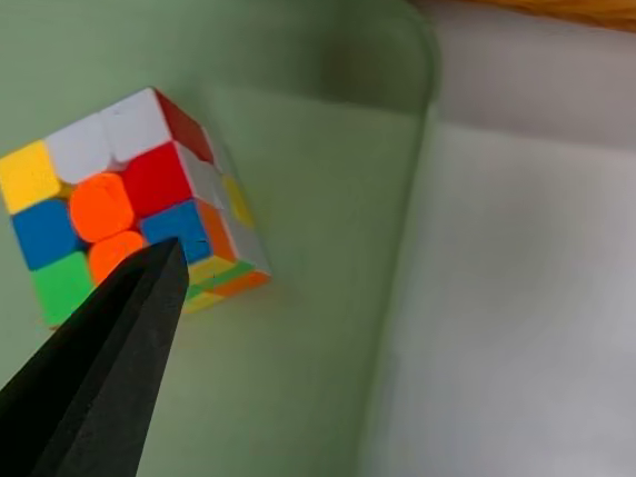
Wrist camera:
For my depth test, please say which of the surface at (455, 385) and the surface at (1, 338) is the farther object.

It's the surface at (1, 338).

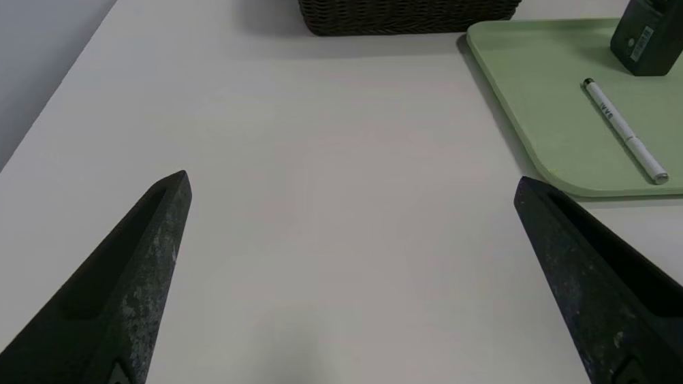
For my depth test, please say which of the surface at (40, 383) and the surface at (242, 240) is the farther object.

It's the surface at (242, 240).

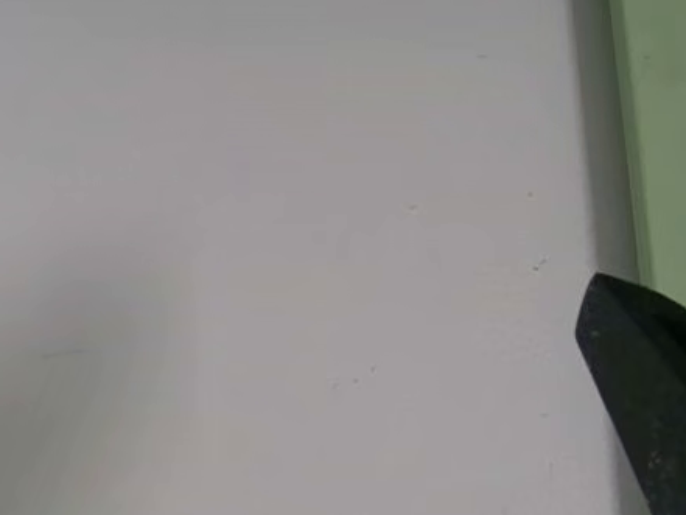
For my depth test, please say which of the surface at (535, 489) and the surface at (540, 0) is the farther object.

It's the surface at (540, 0).

